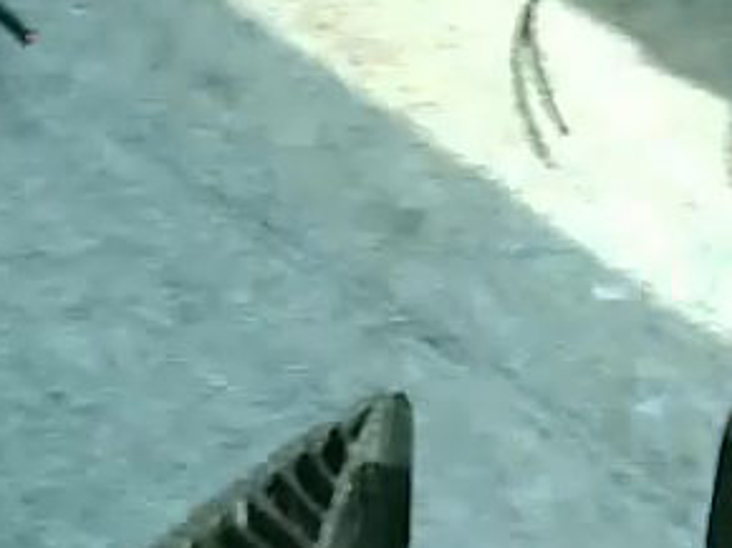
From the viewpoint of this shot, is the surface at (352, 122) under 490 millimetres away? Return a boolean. true
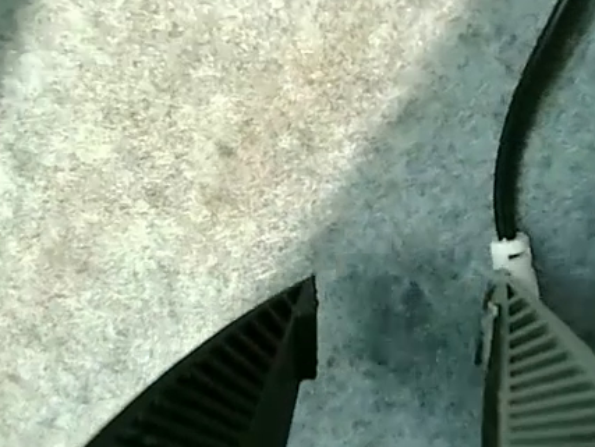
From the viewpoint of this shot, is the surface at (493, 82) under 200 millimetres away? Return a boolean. true
